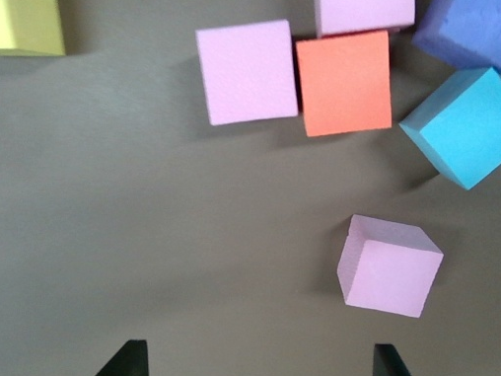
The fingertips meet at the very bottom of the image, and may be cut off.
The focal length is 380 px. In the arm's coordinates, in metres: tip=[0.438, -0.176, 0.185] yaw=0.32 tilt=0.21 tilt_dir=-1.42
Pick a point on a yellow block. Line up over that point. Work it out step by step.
Yellow block: pixel (13, 21)
Spot straight below the gripper: (281, 223)
Error right in the image ≈ -0.174 m
Error up in the image ≈ 0.162 m
Image right, in the arm's axes = (cos(yaw), sin(yaw)) = (cos(0.32), sin(0.32)) = (0.949, 0.315)
Image up, in the arm's axes = (-sin(yaw), cos(yaw)) = (-0.315, 0.949)
Move = error right × image right + error up × image up = -0.174 × (0.949, 0.315) + 0.162 × (-0.315, 0.949) = (-0.216, 0.099) m
New position = tip + move = (0.438, -0.176) + (-0.216, 0.099) = (0.222, -0.077) m
Distance to move = √((-0.216)² + 0.099²) = 0.238 m
Lined up before moving (within 0.02 m)? 0.238 ≥ 0.02, so no
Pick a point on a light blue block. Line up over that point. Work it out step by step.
Light blue block: pixel (471, 124)
Spot straight below the gripper: (281, 223)
Error right in the image ≈ 0.136 m
Error up in the image ≈ 0.090 m
Image right, in the arm's axes = (cos(yaw), sin(yaw)) = (cos(0.32), sin(0.32)) = (0.949, 0.315)
Image up, in the arm's axes = (-sin(yaw), cos(yaw)) = (-0.315, 0.949)
Move = error right × image right + error up × image up = 0.136 × (0.949, 0.315) + 0.090 × (-0.315, 0.949) = (0.101, 0.128) m
New position = tip + move = (0.438, -0.176) + (0.101, 0.128) = (0.539, -0.048) m
Distance to move = √(0.101² + 0.128²) = 0.163 m
Lined up before moving (within 0.02 m)? 0.163 ≥ 0.02, so no
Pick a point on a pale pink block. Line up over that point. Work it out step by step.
Pale pink block: pixel (351, 4)
Spot straight below the gripper: (281, 223)
Error right in the image ≈ 0.051 m
Error up in the image ≈ 0.165 m
Image right, in the arm's axes = (cos(yaw), sin(yaw)) = (cos(0.32), sin(0.32)) = (0.949, 0.315)
Image up, in the arm's axes = (-sin(yaw), cos(yaw)) = (-0.315, 0.949)
Move = error right × image right + error up × image up = 0.051 × (0.949, 0.315) + 0.165 × (-0.315, 0.949) = (-0.004, 0.173) m
New position = tip + move = (0.438, -0.176) + (-0.004, 0.173) = (0.434, -0.003) m
Distance to move = √((-0.004)² + 0.173²) = 0.173 m
Lined up before moving (within 0.02 m)? 0.173 ≥ 0.02, so no
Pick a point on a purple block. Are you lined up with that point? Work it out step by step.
Purple block: pixel (482, 22)
Spot straight below the gripper: (281, 223)
Error right in the image ≈ 0.134 m
Error up in the image ≈ 0.154 m
Image right, in the arm's axes = (cos(yaw), sin(yaw)) = (cos(0.32), sin(0.32)) = (0.949, 0.315)
Image up, in the arm's axes = (-sin(yaw), cos(yaw)) = (-0.315, 0.949)
Move = error right × image right + error up × image up = 0.134 × (0.949, 0.315) + 0.154 × (-0.315, 0.949) = (0.079, 0.188) m
New position = tip + move = (0.438, -0.176) + (0.079, 0.188) = (0.517, 0.012) m
Distance to move = √(0.079² + 0.188²) = 0.204 m
Lined up (within 0.02 m)? 0.204 ≥ 0.02, so no
